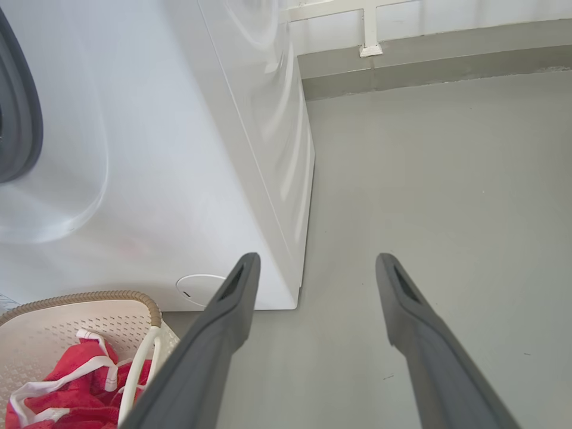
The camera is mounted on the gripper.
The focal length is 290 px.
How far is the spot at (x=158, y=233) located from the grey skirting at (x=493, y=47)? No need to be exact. 1.01 metres.
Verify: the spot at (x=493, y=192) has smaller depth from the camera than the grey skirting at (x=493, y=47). Yes.
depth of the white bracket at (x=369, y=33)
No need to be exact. 0.88 metres.
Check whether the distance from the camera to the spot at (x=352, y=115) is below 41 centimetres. No.
